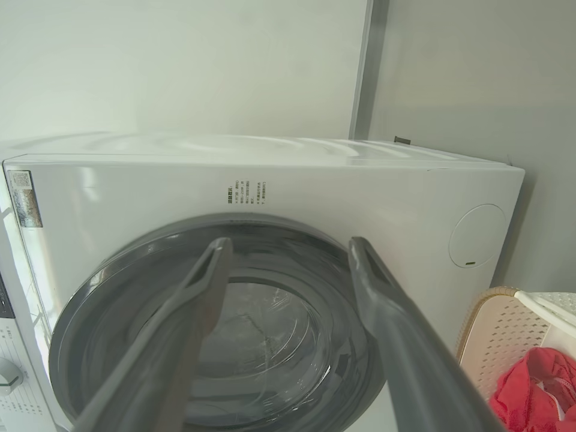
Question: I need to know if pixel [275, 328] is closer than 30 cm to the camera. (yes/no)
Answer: No.

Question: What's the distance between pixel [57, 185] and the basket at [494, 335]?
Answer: 57.8 cm.

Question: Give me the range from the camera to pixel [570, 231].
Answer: 35.8 cm.

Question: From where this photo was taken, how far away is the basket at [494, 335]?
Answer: 37.8 cm.

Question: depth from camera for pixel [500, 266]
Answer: 47.1 cm.

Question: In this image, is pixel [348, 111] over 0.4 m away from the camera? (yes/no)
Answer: Yes.

